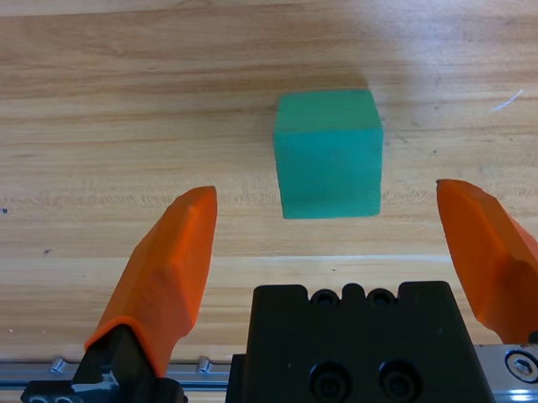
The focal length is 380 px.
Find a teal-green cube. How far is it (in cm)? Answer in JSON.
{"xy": [328, 131], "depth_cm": 13.6}
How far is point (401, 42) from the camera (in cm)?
15.6
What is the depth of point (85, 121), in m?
0.18
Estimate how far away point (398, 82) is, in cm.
16.5
